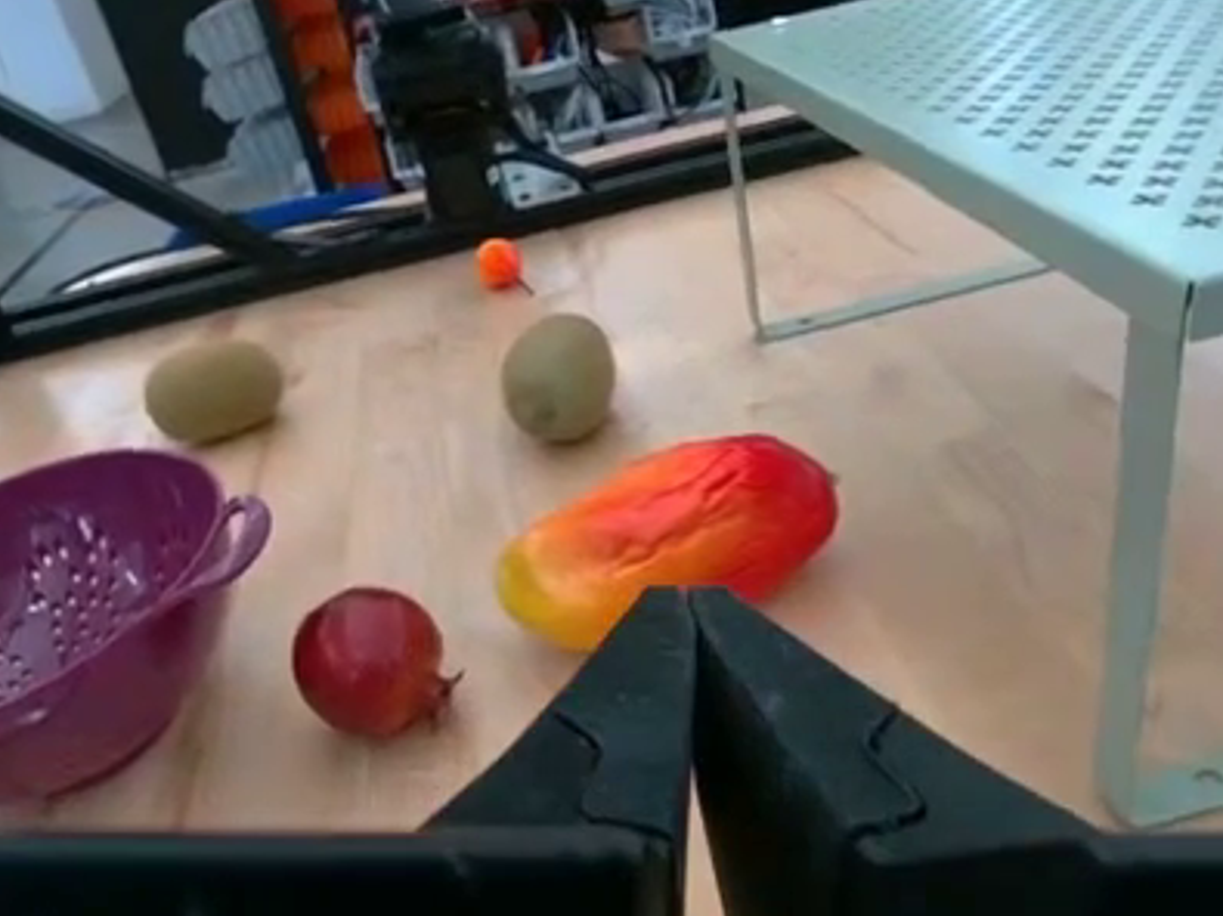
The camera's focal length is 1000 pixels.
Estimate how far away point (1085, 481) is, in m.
0.378
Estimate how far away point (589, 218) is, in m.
0.745
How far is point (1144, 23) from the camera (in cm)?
33.1
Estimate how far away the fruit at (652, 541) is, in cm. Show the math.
True size ≈ 12.3 cm
Edges: (496, 587), (835, 488)
Apparent size = √((835 - 496)² + (587 - 488)²) = 353 px
Depth = focal length · true size / apparent size = 1000 · 12.3 / 353 = 34.8 cm
